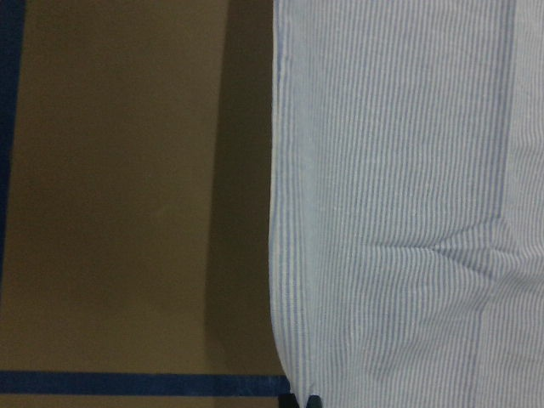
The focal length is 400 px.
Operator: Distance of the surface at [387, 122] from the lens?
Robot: In this image, the depth of the surface at [387, 122] is roughly 19 cm.
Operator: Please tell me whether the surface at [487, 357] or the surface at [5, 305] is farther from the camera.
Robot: Ranking the surface at [487, 357] and the surface at [5, 305] by depth, the farther comes out as the surface at [487, 357].
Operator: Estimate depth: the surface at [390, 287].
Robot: The camera is separated from the surface at [390, 287] by 19 cm.
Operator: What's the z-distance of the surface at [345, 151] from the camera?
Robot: The surface at [345, 151] sits 18 cm from the camera.
